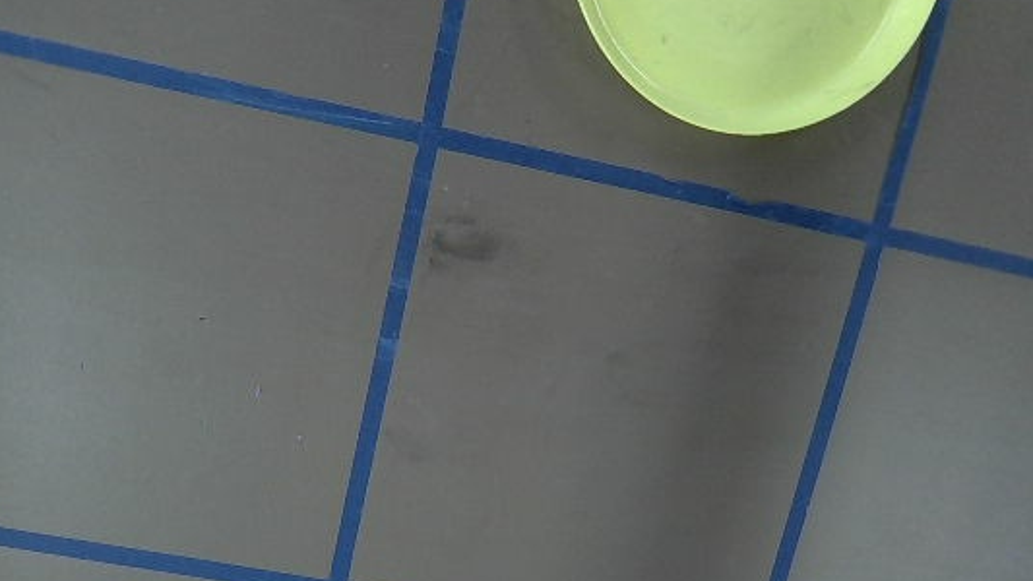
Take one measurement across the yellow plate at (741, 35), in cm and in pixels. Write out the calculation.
Real size ≈ 15.6 cm
Opposite edges: (595, 36), (915, 36)
Size in the image = 915 - 595 = 320 px
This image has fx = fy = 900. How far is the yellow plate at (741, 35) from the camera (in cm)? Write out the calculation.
Distance = focal length * real size / size in the image = 900 * 15.6 / 320 = 43.9 cm
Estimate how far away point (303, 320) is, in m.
0.448
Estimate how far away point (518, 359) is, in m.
0.460
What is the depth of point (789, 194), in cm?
45.5
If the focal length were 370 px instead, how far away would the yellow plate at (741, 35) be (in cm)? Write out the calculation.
Distance = focal length * real size / size in the image = 370 * 15.6 / 320 = 18.0 cm
